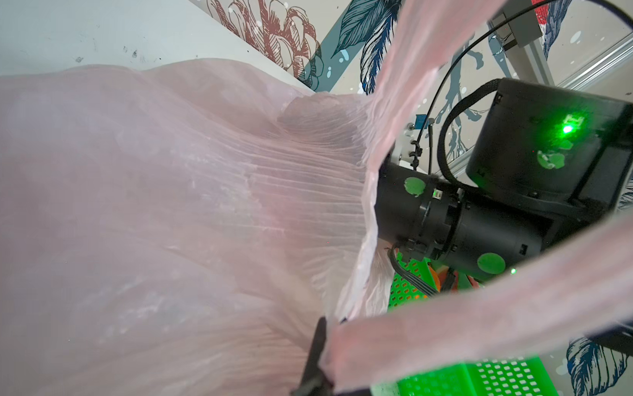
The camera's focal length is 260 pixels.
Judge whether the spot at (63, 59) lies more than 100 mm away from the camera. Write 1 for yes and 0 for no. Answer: 1
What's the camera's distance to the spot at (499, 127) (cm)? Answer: approx. 13.7 cm
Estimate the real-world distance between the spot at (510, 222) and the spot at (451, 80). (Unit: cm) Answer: approx. 66.0 cm
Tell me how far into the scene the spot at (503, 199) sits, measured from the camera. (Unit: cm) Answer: approx. 14.3 cm
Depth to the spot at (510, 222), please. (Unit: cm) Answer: approx. 15.6 cm
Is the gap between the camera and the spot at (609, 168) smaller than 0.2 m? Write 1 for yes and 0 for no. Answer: 1
